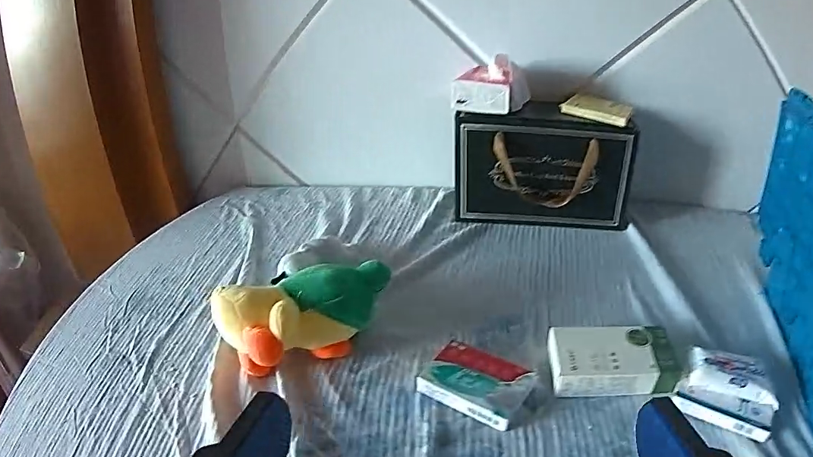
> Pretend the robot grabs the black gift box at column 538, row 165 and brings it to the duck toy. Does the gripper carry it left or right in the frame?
Left
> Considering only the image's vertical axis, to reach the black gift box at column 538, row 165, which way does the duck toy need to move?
Up
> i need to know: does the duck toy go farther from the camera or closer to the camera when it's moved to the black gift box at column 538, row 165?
Farther
